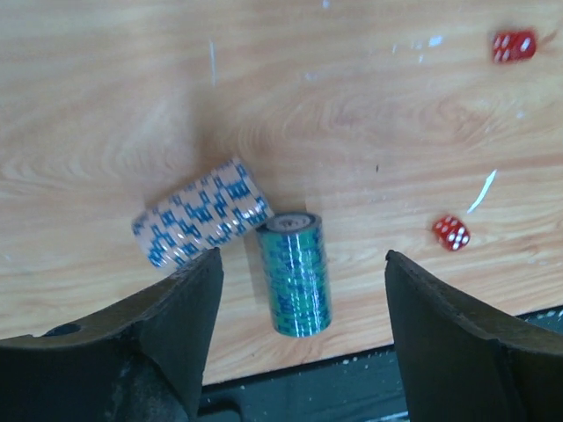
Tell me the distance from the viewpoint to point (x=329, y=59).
21.8 centimetres
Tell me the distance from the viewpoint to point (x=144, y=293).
10.1 centimetres
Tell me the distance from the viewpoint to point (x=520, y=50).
21.3 centimetres
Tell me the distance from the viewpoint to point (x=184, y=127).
22.0 centimetres
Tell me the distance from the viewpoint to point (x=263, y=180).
23.5 centimetres
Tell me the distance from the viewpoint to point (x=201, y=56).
21.0 centimetres
